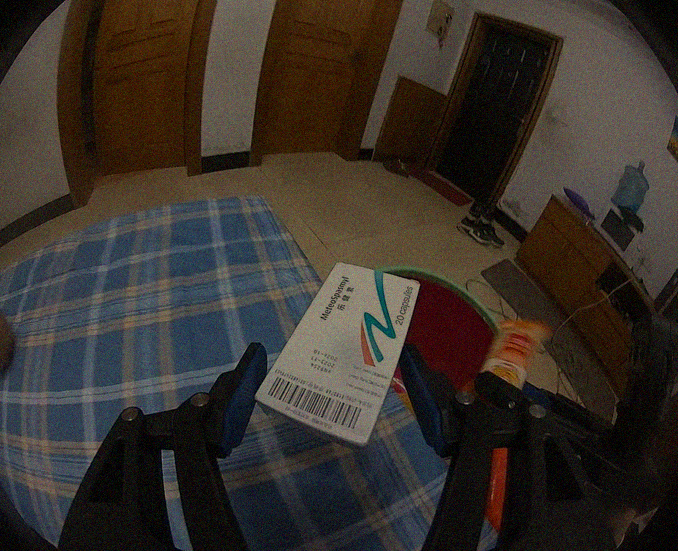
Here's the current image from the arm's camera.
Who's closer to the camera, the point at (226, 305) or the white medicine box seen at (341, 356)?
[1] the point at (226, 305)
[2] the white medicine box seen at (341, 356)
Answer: [2]
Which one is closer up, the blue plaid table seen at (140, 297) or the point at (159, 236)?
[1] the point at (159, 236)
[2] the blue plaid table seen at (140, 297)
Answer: [2]
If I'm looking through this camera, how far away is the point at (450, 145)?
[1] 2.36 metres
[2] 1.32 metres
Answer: [1]
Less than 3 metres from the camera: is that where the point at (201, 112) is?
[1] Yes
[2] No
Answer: [1]
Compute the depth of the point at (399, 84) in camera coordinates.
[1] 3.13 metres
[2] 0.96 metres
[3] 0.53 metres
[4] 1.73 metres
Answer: [4]
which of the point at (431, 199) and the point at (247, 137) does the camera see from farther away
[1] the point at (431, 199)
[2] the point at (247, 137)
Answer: [1]
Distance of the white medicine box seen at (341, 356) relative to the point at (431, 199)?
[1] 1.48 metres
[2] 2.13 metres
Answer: [2]
